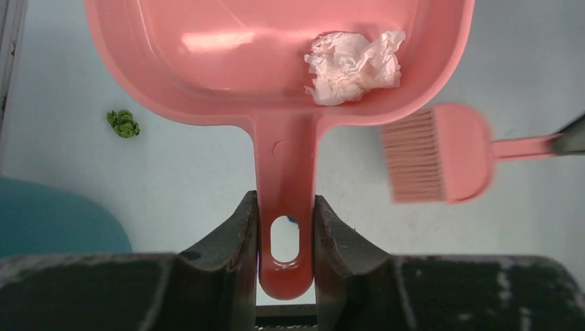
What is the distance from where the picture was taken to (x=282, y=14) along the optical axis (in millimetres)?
131

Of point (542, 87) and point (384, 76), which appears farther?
point (542, 87)

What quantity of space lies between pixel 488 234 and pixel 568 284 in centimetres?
49.9

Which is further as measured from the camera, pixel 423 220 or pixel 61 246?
pixel 423 220

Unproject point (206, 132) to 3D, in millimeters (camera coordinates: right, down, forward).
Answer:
(-124, -48, 421)

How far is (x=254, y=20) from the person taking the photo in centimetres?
13.1

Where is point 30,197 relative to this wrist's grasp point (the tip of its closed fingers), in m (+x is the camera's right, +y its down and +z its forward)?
(-0.212, 0.007, 0.088)

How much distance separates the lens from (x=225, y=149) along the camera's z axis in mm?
420

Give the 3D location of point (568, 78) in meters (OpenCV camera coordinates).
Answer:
(0.477, -0.152, 0.510)

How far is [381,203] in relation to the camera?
1.427 ft

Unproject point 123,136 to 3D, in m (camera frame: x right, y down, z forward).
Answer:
(-0.233, -0.041, 0.403)

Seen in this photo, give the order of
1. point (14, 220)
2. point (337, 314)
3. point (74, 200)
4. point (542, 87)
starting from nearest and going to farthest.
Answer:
point (337, 314) < point (14, 220) < point (74, 200) < point (542, 87)

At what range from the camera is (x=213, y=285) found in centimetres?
4.8

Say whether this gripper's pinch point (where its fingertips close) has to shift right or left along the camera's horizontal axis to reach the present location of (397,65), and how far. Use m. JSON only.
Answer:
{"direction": "right", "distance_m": 0.048}

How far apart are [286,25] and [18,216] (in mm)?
224

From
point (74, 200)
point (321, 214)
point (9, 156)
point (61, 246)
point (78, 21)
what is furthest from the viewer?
point (78, 21)

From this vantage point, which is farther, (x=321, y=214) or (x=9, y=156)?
(x=9, y=156)

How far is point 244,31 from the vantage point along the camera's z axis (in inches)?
5.18

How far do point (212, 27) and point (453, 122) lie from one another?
0.884 ft

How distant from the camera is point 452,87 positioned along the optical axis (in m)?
0.481

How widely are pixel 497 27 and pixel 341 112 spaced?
558 millimetres

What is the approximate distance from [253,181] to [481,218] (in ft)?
1.148

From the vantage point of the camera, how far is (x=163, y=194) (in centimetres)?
40.1

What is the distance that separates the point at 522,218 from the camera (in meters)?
0.459

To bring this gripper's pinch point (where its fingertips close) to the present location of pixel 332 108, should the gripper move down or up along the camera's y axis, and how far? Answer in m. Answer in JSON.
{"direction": "up", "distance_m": 0.043}

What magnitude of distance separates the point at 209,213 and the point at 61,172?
0.662 feet

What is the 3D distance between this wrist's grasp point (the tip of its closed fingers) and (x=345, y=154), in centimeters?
30.4
